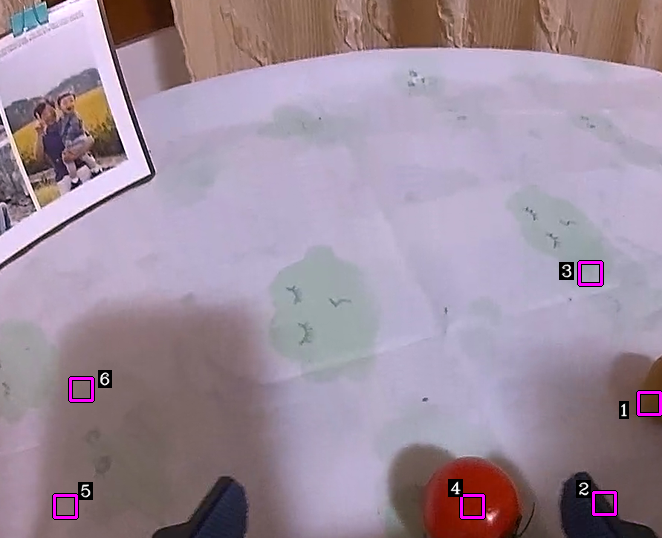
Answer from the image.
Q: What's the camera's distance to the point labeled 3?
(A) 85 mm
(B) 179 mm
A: B
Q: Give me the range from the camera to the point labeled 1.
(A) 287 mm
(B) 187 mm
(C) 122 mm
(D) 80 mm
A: C
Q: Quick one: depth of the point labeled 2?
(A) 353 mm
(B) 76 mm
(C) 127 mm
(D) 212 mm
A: B
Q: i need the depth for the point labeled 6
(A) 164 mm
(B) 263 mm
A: A
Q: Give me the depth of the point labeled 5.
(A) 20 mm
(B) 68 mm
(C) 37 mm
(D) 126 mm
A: D
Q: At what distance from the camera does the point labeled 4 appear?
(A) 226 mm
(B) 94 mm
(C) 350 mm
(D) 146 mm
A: B
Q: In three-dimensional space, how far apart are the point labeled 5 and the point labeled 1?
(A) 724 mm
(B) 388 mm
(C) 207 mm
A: C
